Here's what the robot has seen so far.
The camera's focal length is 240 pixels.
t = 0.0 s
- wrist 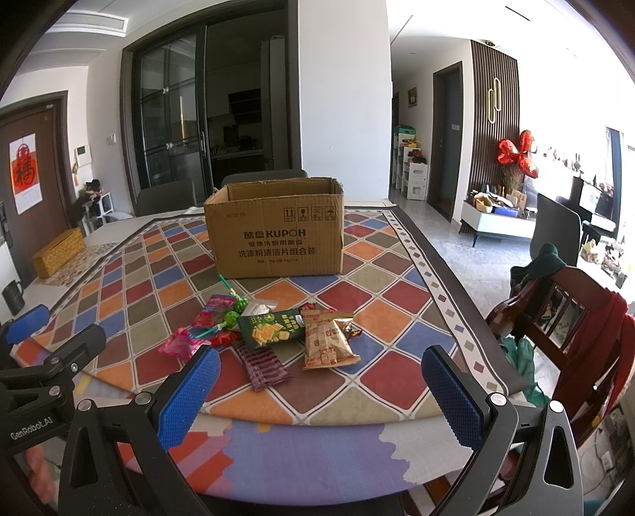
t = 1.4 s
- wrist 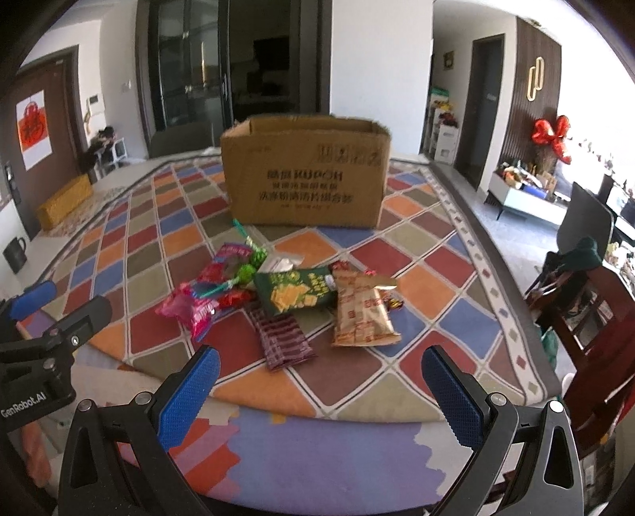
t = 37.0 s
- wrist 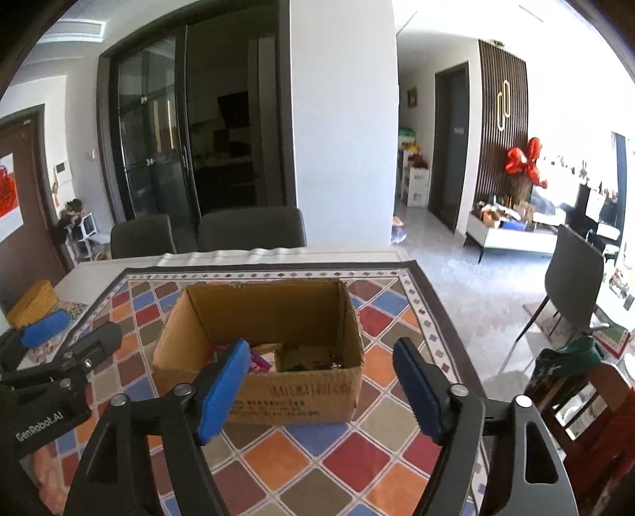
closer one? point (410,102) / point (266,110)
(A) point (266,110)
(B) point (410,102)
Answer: A
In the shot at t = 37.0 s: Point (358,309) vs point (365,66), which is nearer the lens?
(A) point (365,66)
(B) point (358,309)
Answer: B
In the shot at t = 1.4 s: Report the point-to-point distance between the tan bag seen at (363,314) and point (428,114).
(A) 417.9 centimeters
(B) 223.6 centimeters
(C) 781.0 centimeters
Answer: A
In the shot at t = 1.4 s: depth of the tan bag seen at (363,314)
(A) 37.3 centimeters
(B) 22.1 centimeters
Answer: B
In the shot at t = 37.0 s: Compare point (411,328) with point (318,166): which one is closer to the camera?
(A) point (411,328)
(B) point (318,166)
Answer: A
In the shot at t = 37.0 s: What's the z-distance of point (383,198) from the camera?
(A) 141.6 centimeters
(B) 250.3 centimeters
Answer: A
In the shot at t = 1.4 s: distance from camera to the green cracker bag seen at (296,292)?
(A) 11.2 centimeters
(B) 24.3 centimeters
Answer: B
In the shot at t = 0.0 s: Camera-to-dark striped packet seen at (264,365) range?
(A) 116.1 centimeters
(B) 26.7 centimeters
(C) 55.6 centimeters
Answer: B
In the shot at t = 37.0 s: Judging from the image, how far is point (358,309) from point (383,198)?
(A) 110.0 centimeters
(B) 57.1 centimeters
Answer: A
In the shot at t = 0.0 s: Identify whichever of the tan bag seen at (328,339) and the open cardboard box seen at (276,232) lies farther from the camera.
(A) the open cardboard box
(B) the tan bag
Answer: A
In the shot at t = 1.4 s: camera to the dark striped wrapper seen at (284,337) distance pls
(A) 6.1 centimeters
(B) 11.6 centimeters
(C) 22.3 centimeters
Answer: C
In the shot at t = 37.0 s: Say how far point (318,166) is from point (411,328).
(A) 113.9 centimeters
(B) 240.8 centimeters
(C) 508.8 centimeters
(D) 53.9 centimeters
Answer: A
